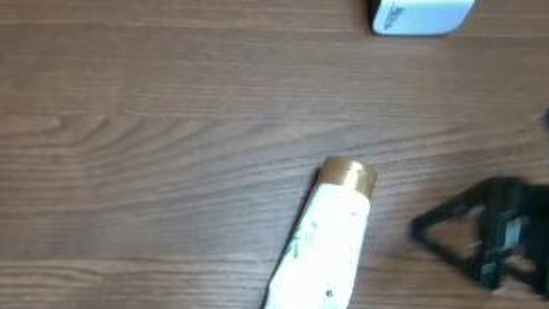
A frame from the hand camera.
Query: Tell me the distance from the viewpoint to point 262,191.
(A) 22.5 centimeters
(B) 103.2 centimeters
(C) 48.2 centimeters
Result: (C)
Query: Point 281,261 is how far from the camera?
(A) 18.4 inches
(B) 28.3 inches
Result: (A)
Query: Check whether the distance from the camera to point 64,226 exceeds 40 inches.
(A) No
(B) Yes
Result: (A)
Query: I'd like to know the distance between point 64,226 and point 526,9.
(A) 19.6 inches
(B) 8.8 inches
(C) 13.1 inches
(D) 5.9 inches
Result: (A)
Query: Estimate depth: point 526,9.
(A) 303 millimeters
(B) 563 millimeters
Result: (B)
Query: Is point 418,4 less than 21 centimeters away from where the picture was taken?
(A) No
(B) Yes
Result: (A)
